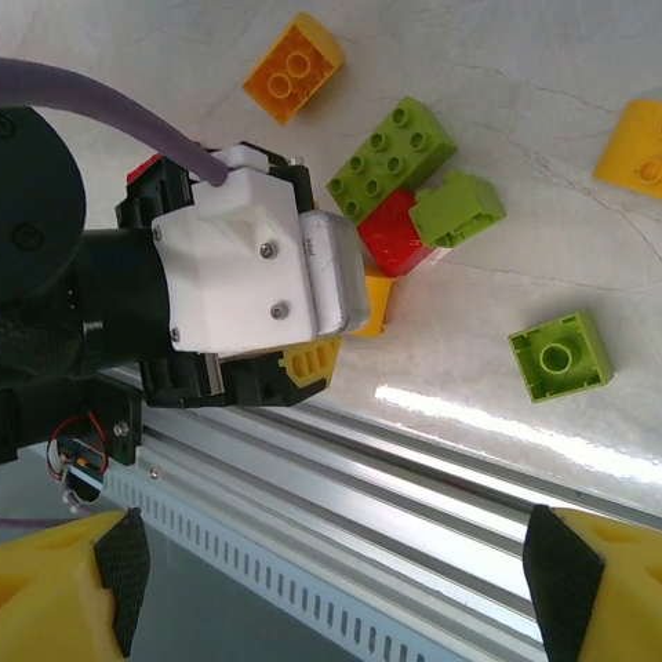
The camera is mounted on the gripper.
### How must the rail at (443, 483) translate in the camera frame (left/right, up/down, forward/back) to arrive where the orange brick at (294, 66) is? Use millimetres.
left 81, up 226, back 3

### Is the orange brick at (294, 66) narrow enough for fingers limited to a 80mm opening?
yes

